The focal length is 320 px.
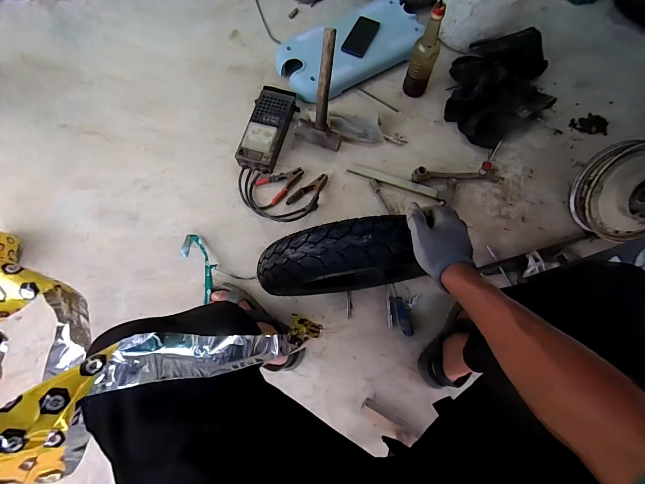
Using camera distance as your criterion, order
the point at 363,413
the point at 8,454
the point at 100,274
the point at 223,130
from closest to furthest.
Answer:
the point at 8,454 < the point at 363,413 < the point at 100,274 < the point at 223,130

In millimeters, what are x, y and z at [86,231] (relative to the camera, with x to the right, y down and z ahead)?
(-656, -29, 879)

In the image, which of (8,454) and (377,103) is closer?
(8,454)

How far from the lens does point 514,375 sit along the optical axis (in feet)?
1.180

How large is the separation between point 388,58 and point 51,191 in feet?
3.575

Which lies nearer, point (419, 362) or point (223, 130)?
point (419, 362)

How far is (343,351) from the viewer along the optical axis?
0.808 metres

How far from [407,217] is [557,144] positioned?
0.875 metres

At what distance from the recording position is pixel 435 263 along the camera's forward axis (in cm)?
45.5

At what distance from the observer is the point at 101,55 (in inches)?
42.47

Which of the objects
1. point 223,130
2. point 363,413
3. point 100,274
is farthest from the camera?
point 223,130

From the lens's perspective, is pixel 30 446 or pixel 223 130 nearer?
pixel 30 446

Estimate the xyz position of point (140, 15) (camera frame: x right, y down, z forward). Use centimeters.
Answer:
(-66.0, -82.1, 114.9)

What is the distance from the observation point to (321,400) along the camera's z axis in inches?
30.21

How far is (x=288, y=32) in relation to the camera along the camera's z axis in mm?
1122

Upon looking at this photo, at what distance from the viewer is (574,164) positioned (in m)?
0.994

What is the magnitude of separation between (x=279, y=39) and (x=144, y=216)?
2.506 ft

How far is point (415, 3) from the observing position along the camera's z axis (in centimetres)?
113.3

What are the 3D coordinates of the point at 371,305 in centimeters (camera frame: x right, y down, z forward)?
(12.9, 16.8, 83.1)

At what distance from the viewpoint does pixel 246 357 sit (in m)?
0.391

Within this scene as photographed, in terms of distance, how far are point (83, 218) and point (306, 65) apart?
800 millimetres

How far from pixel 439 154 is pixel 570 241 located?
0.444 metres

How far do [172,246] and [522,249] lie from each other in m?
0.954
